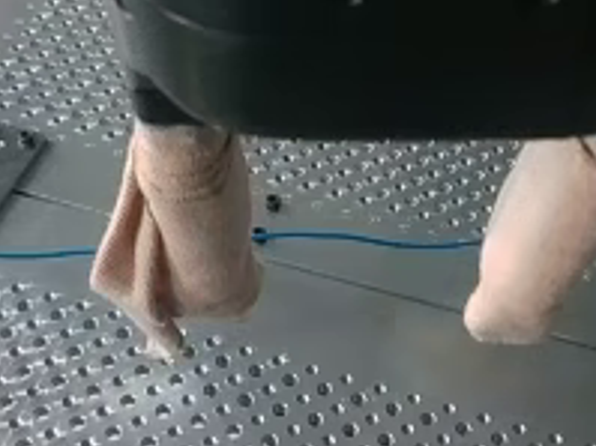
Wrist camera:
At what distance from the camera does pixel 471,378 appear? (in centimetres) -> I'd estimate 51.6 cm.
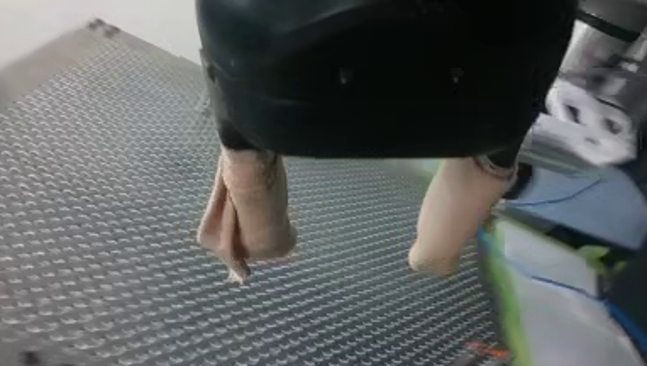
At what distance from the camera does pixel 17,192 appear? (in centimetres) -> I'd estimate 54.3 cm.
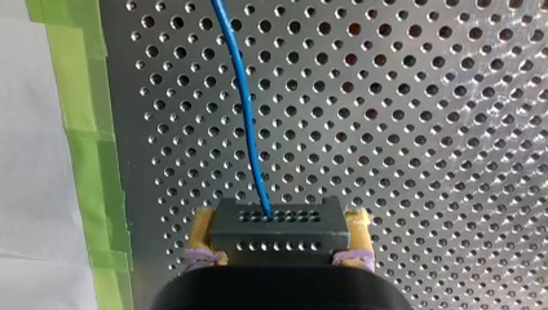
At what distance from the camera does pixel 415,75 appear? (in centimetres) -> I'd estimate 28.6 cm.
